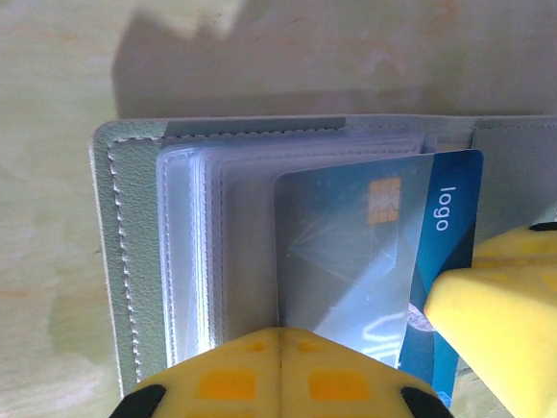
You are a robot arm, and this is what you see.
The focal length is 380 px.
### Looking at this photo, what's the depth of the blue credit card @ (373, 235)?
~3.7 inches

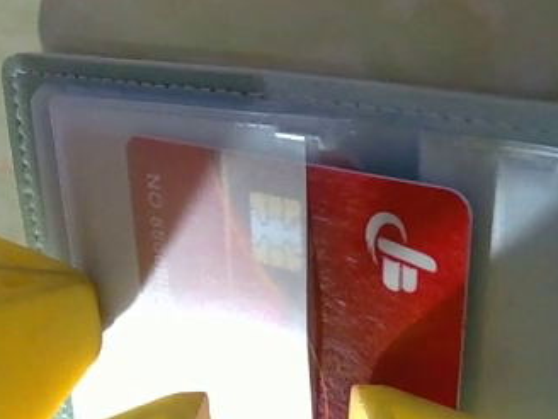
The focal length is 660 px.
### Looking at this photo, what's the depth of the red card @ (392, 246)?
~3.3 inches

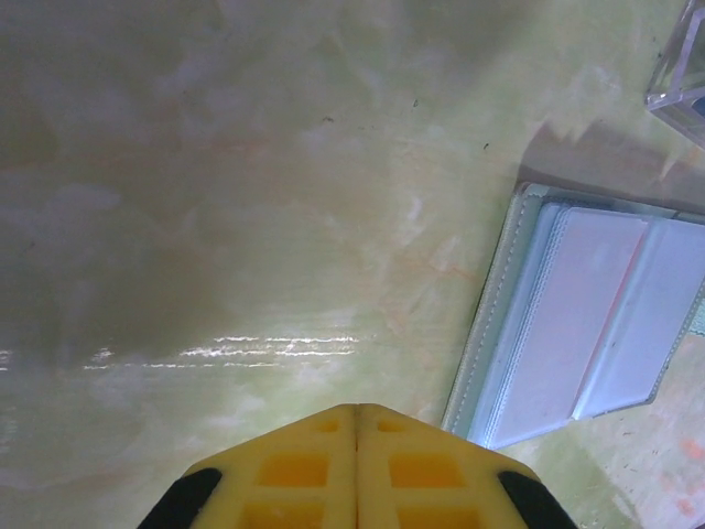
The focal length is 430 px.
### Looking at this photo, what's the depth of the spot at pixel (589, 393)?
~7.5 inches

